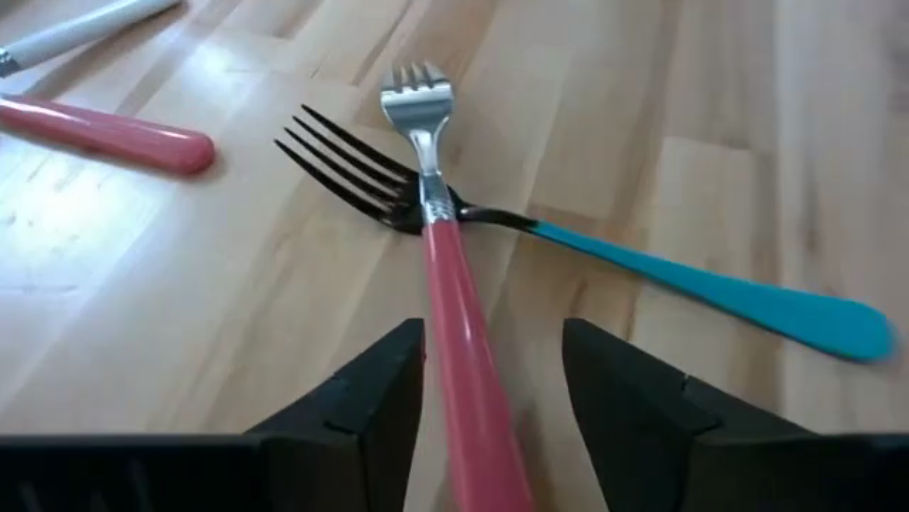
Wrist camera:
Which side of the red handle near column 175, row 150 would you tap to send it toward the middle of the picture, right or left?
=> left
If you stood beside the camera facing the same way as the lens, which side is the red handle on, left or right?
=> left
